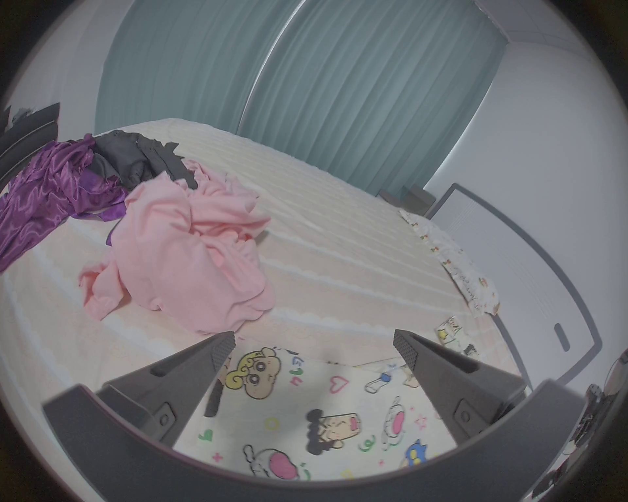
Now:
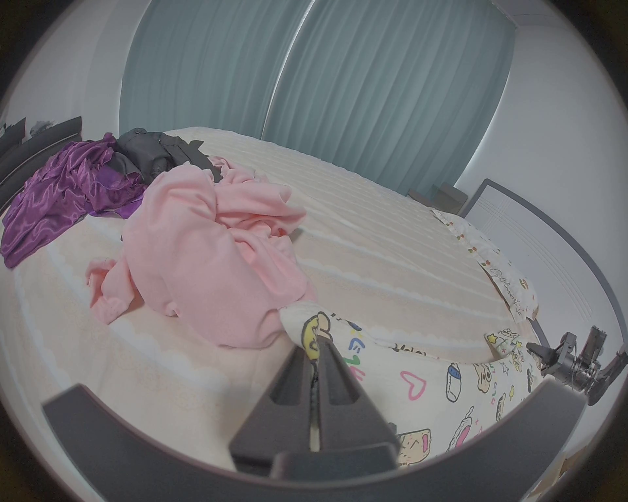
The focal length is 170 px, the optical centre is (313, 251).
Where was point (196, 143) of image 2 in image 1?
[171, 145]
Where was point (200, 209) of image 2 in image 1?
[179, 223]
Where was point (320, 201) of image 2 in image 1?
[288, 203]
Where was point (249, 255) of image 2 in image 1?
[218, 260]
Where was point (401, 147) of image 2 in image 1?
[374, 149]
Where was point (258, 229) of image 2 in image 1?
[226, 235]
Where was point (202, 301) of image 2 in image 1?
[183, 297]
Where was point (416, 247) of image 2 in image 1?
[376, 247]
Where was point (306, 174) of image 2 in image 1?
[277, 174]
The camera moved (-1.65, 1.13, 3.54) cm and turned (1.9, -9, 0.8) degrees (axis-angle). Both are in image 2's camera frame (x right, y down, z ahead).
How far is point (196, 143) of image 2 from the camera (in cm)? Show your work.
In image 1: (171, 145)
Lens distortion: too large to triangulate
Depth by eye ≈ 25.7 cm
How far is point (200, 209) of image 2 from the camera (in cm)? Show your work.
In image 1: (179, 223)
Lens distortion: too large to triangulate
Depth by eye ≈ 10.7 cm
